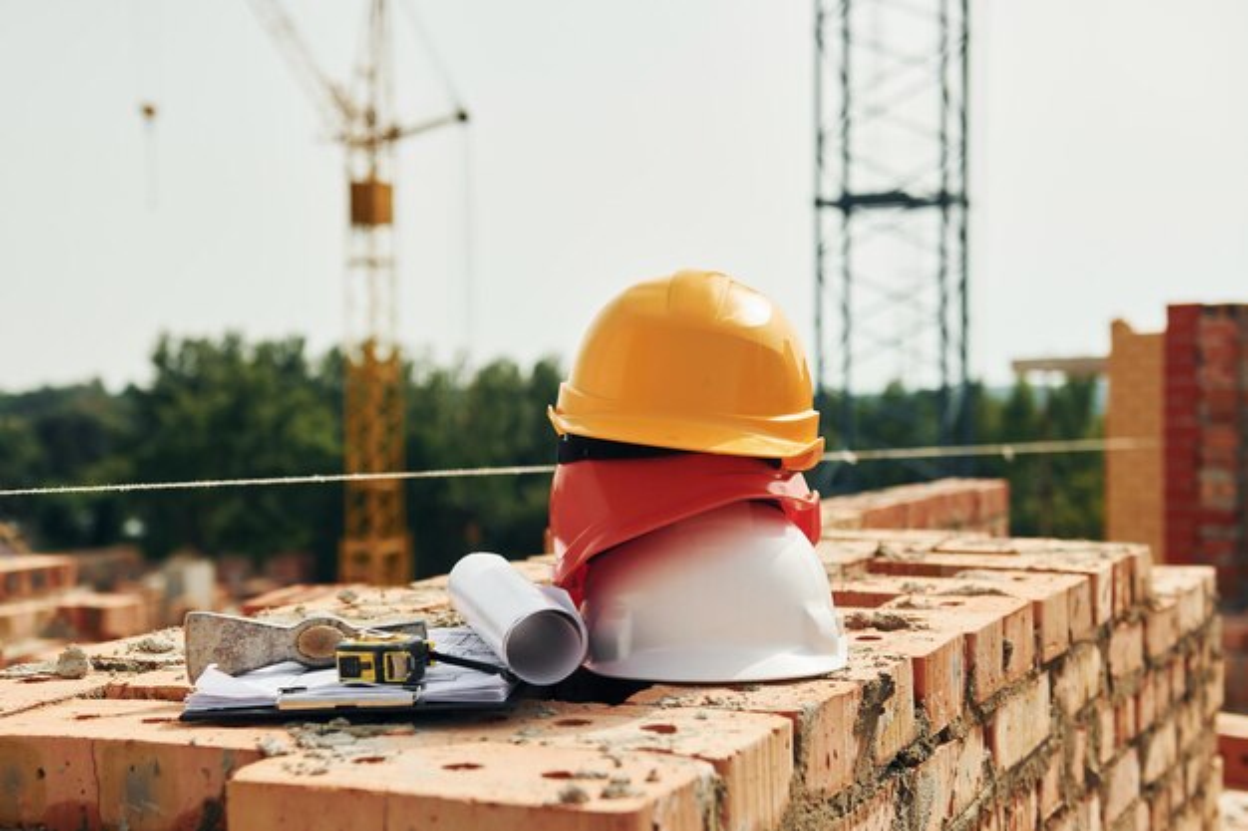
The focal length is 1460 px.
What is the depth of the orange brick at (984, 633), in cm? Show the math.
Edges: (889, 605), (1032, 605)
Physical size ~ 33.8 cm
Size in pixels = 1032 - 889 = 143 px
Distance from the camera = focal length * physical size / size in pixels = 1460 * 33.8 / 143 = 345.1 cm
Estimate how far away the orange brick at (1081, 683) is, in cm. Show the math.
Edges: (1078, 644), (1078, 712)
Physical size ~ 19.1 cm
Size in pixels = 712 - 644 = 68 px
Distance from the camera = focal length * physical size / size in pixels = 1460 * 19.1 / 68 = 410.1 cm
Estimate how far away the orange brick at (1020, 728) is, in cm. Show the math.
Edges: (1045, 672), (997, 771)
Physical size ~ 27.2 cm
Size in pixels = sqrt((1045 - 997)**2 + (771 - 672)**2) = 110 px
Distance from the camera = focal length * physical size / size in pixels = 1460 * 27.2 / 110 = 361.0 cm
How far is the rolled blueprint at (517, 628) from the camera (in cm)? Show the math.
Edges: (465, 555), (572, 674)
Physical size ~ 28.5 cm
Size in pixels = sqrt((572 - 465)**2 + (674 - 555)**2) = 160 px
Distance from the camera = focal length * physical size / size in pixels = 1460 * 28.5 / 160 = 260.1 cm
